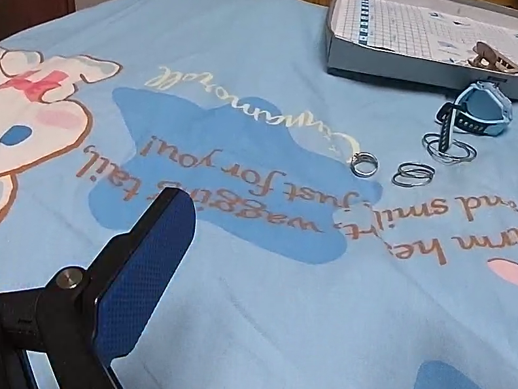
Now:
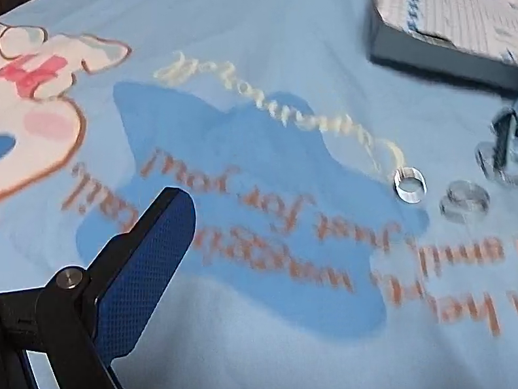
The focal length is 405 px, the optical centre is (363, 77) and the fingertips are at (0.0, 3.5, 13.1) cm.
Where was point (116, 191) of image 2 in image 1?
[121, 166]
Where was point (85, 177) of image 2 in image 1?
[95, 155]
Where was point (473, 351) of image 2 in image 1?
[424, 276]
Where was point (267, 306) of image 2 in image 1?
[249, 240]
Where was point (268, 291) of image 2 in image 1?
[250, 231]
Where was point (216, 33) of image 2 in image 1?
[194, 53]
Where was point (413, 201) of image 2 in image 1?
[368, 176]
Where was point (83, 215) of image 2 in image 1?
[94, 182]
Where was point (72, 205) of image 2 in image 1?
[85, 176]
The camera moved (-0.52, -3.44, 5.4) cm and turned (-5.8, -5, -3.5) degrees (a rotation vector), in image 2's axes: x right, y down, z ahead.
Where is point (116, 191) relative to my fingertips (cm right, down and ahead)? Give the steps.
Same point in image 1: (121, 166)
Lens distortion: too large to triangulate
Depth by eye ≈ 17.2 cm
Right of the camera ≈ -12.6 cm
Down from the camera ≈ 5.8 cm
From the fingertips = (right, down, depth) − fingertips = (-12.6, 5.8, 17.2) − (0.0, 3.5, 13.1) = (-12.6, 2.3, 4.1) cm
If I closed now, would that point be between the fingertips? no
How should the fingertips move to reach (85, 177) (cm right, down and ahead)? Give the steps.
Same point in image 1: (95, 155)
Lens distortion: too large to triangulate
Depth by eye ≈ 16.6 cm
Right of the camera ≈ -14.2 cm
Down from the camera ≈ 5.1 cm
From the fingertips = (right, down, depth) − fingertips = (-14.2, 5.1, 16.6) − (0.0, 3.5, 13.1) = (-14.2, 1.6, 3.5) cm
If I closed now, would that point be between the fingertips? no
